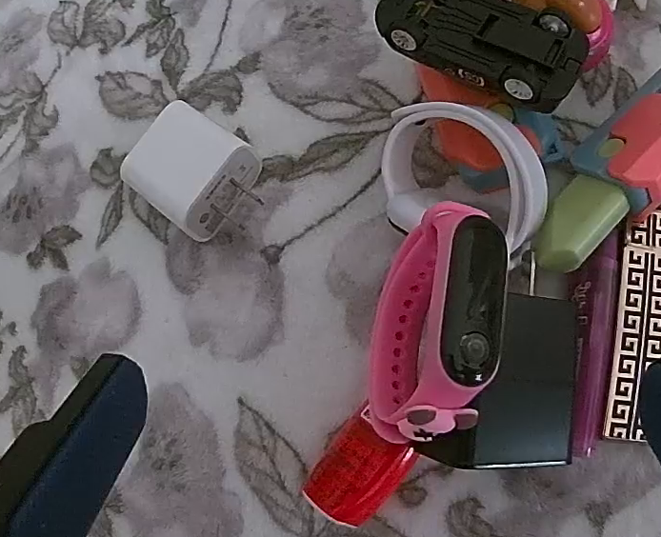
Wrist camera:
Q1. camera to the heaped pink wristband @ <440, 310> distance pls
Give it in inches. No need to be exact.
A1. The heaped pink wristband @ <440, 310> sits about 6 inches away.

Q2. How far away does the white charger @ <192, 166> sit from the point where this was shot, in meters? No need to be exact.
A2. Approximately 0.22 meters.

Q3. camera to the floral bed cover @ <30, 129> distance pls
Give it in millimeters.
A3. The camera is 289 millimeters from the floral bed cover @ <30, 129>.

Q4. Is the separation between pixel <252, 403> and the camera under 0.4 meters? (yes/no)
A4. Yes.

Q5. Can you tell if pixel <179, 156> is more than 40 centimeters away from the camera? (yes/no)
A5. No.

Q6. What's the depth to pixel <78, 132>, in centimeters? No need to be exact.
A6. Close to 28 centimeters.

